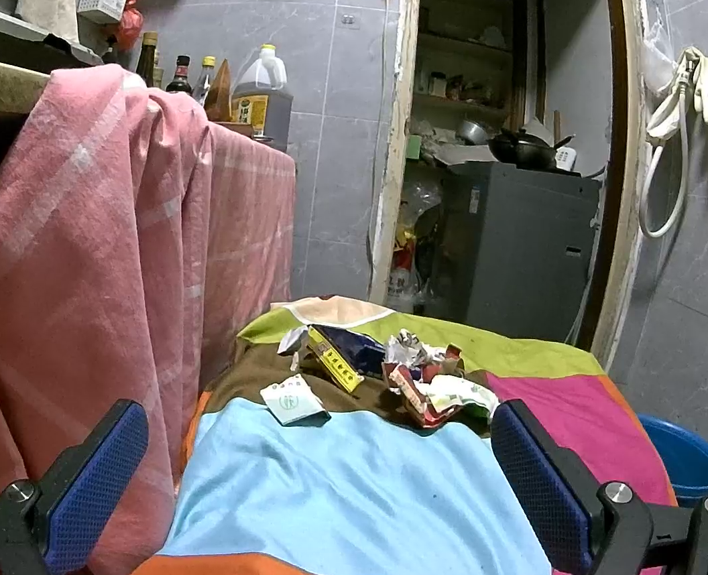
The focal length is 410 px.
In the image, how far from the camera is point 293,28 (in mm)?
841

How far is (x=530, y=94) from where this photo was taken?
1950 millimetres

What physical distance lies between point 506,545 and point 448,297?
56.53 inches

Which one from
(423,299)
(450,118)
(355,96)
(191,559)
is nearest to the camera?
(191,559)

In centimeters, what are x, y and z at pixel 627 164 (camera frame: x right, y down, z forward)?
(80.3, -34.9, 96.2)

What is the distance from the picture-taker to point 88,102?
14.6 centimetres

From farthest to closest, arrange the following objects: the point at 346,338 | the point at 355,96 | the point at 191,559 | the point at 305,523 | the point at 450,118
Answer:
the point at 450,118, the point at 355,96, the point at 346,338, the point at 305,523, the point at 191,559

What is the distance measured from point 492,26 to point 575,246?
148.6cm

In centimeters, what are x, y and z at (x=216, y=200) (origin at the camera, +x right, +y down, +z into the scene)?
(-13.6, -8.8, 38.9)

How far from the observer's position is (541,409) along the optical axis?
0.384 metres

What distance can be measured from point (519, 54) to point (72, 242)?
97.18 inches

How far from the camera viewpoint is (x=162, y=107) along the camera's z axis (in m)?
0.230

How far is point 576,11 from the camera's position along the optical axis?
54.98 inches

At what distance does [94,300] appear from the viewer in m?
0.157

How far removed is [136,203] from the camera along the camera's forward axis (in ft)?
0.714

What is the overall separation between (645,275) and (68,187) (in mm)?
1299

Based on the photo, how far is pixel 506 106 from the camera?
6.790 ft

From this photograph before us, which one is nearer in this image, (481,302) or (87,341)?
(87,341)

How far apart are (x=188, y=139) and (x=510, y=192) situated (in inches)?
48.84

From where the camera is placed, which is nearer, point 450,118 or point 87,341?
point 87,341

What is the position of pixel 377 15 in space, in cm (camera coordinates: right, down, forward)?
(7.1, -65.7, 84.1)

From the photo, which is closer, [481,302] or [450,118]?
[481,302]
